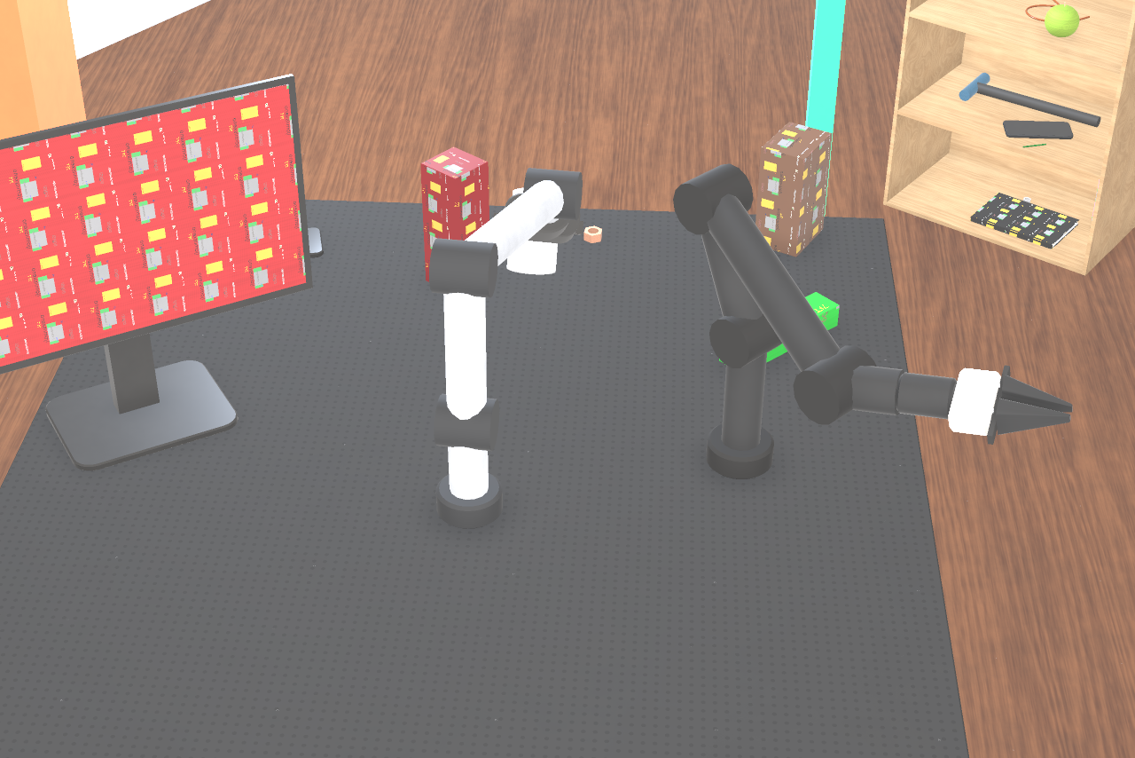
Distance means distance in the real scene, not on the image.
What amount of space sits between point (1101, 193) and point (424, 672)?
244.3 centimetres

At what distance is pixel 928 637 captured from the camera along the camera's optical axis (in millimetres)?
2136

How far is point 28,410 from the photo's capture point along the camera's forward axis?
12.167ft

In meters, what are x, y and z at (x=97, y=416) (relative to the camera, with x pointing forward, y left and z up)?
(2.456, 0.615, -0.049)

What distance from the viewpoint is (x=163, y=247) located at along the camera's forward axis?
2350mm

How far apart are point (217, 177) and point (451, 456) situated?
0.463 meters

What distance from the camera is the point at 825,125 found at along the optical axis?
155.62 inches

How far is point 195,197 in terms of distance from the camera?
2.336m

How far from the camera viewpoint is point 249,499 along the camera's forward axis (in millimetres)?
2333

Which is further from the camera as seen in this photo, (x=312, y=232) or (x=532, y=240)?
(x=312, y=232)

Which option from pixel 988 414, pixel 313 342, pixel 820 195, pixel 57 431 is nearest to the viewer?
pixel 988 414

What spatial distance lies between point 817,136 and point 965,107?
1.597 m

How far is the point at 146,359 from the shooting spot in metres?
2.437

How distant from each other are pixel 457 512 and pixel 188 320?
17.97 inches

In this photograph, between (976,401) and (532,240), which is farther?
(532,240)

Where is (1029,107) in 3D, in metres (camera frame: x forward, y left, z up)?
(4.245, -1.046, 0.614)

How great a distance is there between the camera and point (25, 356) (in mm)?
2334

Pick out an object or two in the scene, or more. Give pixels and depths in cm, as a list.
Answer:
- box [793, 187]: 274.7 cm
- nut [592, 234]: 283.2 cm
